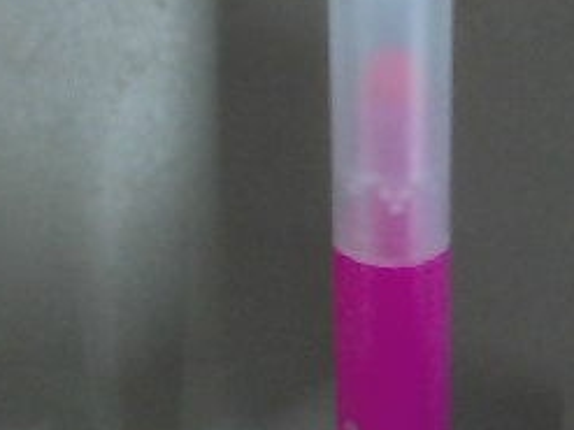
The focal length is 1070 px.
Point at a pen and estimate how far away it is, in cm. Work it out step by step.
Pixel: (391, 373)
Opposite edges: (335, 324), (449, 324)
Apparent size = 449 - 335 = 114 px
True size ≈ 1.5 cm
Depth = focal length × true size / apparent size = 1070 × 1.5 / 114 = 14.1 cm
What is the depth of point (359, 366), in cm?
14.1
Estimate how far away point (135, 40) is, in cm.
14.0
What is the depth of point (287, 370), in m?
0.15
